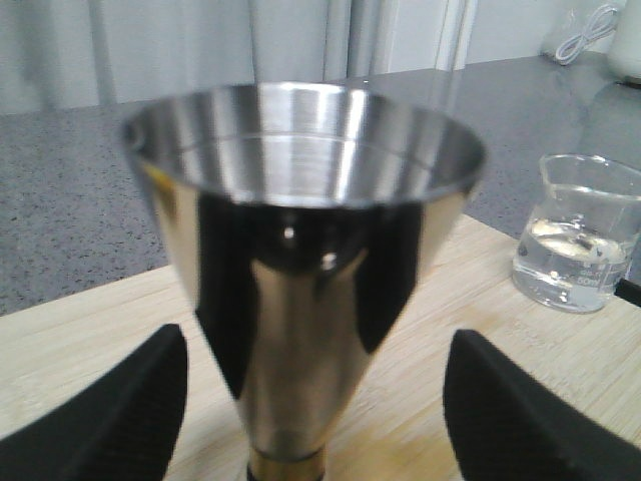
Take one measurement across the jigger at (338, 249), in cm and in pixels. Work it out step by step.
Physical size ≈ 3.5 cm
Endpoints: (194, 306), (466, 200)
Apparent size = √((466 - 194)² + (306 - 200)²) = 292 px
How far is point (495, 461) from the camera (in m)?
0.087
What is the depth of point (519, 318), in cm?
22.1
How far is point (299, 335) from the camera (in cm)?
5.8
